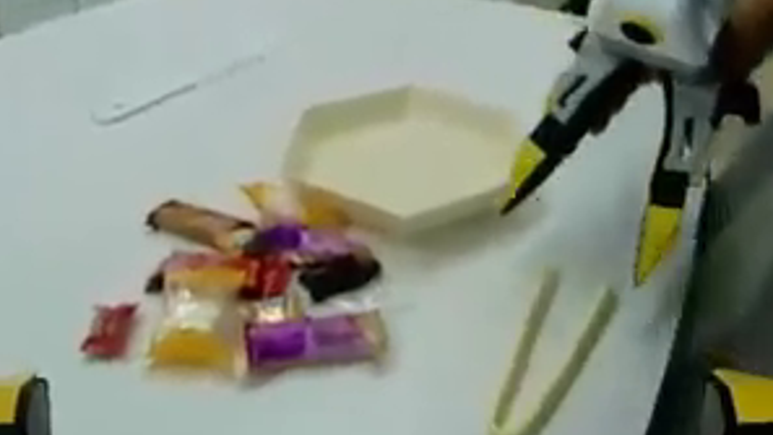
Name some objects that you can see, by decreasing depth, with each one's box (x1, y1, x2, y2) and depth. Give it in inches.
beige hexagonal tray: [284, 86, 523, 234], 19.1 in
purple candy packet: [247, 221, 367, 263], 14.0 in
small red candy: [239, 255, 294, 302], 13.6 in
small red candy: [81, 302, 138, 359], 11.5 in
purple candy packet: [247, 313, 385, 372], 11.4 in

